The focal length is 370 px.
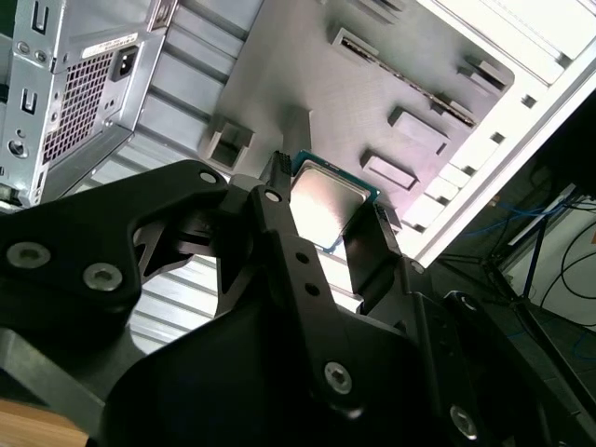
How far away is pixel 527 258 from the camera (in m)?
1.312

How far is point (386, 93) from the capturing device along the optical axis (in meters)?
0.325

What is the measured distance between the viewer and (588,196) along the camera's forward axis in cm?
117.9

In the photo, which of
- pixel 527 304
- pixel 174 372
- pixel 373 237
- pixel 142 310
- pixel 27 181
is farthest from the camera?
pixel 527 304

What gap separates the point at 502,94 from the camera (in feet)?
0.998

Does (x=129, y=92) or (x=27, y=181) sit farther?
(x=129, y=92)

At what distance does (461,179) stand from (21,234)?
0.385m

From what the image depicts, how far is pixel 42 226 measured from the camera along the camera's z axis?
0.069m

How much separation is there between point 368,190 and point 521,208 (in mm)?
1466

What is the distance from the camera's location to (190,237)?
0.111 metres

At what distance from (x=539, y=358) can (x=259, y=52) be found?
2245mm

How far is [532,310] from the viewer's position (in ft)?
4.968

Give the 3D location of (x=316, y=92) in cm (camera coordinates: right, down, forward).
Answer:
(1.7, -11.4, 32.5)

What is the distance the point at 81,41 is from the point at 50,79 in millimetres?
25

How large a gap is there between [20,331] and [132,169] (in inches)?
13.34

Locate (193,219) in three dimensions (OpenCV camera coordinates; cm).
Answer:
(-3.0, -0.1, 10.7)

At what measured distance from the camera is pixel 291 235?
9.8 cm

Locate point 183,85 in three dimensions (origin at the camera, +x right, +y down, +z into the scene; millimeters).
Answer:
(-100, -122, 327)

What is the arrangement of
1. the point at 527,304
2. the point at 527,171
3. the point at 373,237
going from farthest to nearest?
the point at 527,171 > the point at 527,304 > the point at 373,237

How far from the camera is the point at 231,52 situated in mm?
313

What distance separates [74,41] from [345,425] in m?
0.186

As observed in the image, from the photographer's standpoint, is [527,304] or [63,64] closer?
[63,64]

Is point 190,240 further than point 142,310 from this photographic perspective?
No
